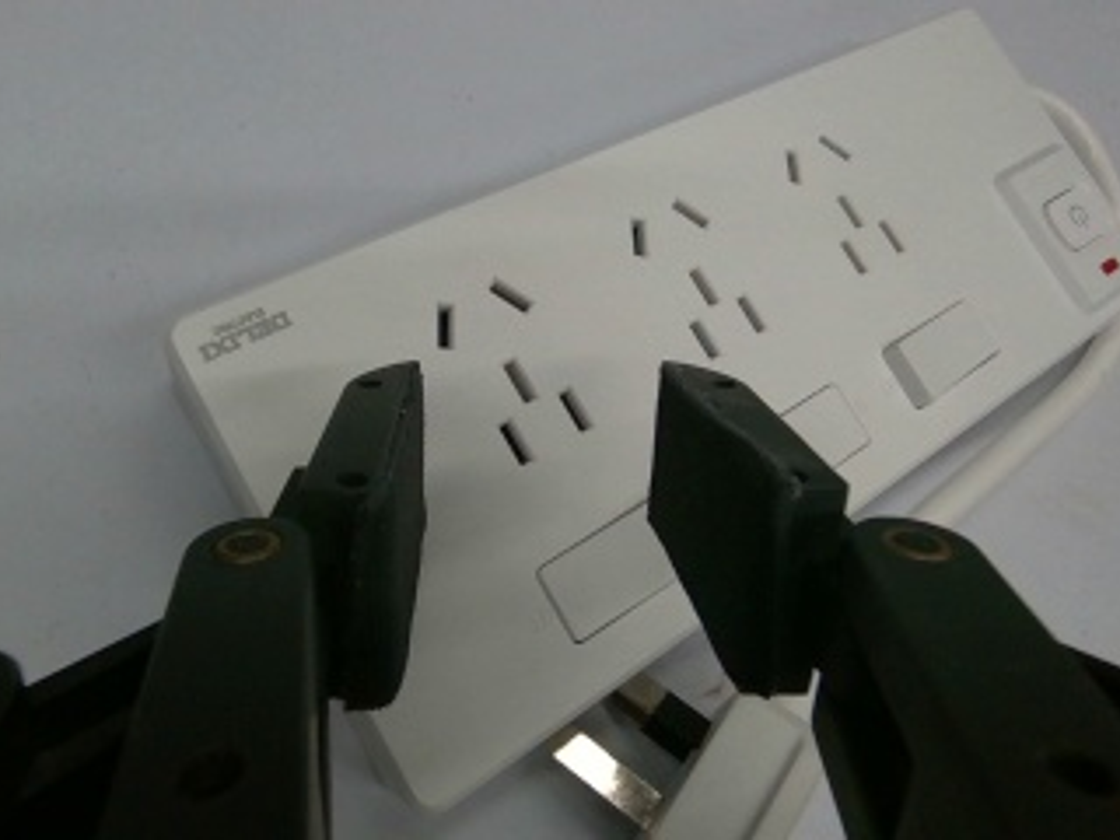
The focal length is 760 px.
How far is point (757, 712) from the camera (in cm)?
11.9
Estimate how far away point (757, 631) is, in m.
0.08
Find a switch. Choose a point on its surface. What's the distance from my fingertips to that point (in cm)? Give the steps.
Where the fingertips would meet: at (558, 434), depth ≈ 11.2 cm
Switch: at (946, 348), depth ≈ 15.8 cm
Ahead = object depth - fingertip depth = 15.8 - 11.2 = 4.6 cm
Right of the fingertips ≈ 8.6 cm
Down from the fingertips ≈ -1.7 cm
Distance = sqrt(ahead^2 + right^2 + down^2) = sqrt(4.6^2 + 8.6^2 + (-1.7)^2) = 9.9 cm
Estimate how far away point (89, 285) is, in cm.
14.1
